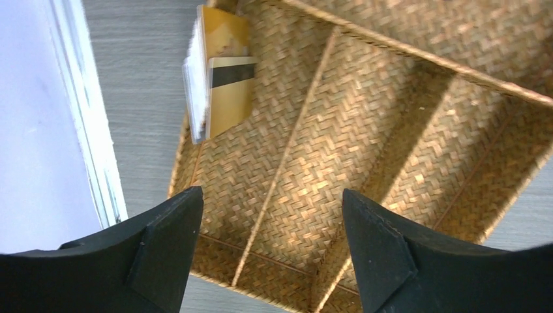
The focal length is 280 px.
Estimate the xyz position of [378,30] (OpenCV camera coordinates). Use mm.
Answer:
(83, -103, 228)

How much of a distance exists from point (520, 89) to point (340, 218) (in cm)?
18.0

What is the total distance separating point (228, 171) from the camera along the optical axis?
0.961 feet

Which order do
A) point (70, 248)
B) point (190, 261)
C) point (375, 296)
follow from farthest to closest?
point (190, 261) → point (375, 296) → point (70, 248)

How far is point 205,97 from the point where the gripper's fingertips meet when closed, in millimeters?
77

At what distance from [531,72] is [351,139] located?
0.488ft

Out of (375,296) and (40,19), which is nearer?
(375,296)

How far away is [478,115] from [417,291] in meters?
0.229

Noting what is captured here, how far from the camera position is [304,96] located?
10.02 inches

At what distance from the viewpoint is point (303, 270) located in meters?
0.320

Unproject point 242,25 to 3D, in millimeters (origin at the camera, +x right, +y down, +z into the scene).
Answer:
(-28, -107, 227)

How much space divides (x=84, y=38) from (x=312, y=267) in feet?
1.086

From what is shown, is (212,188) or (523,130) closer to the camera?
(523,130)

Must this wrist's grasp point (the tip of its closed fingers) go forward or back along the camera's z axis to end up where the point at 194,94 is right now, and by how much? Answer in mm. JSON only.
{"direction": "forward", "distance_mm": 30}

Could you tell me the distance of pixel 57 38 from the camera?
0.293 meters

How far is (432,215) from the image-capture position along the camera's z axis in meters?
0.278

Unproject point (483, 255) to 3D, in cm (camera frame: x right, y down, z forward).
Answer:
(3.6, 1.7, 4.8)

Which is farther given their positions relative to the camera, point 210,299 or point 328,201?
point 210,299

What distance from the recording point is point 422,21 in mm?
221

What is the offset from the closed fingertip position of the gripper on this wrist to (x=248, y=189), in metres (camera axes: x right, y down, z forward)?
(-0.027, 0.016, 0.148)

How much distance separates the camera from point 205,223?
1.049 ft

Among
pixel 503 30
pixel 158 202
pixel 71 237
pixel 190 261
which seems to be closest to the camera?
pixel 190 261

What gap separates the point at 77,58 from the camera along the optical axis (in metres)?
0.290

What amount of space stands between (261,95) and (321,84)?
2.19 inches

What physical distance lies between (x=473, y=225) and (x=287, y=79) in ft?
0.654

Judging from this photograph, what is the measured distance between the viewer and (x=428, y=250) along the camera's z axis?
0.066m

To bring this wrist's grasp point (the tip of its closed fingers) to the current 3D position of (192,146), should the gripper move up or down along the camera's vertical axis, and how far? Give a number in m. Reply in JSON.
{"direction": "up", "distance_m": 0.028}
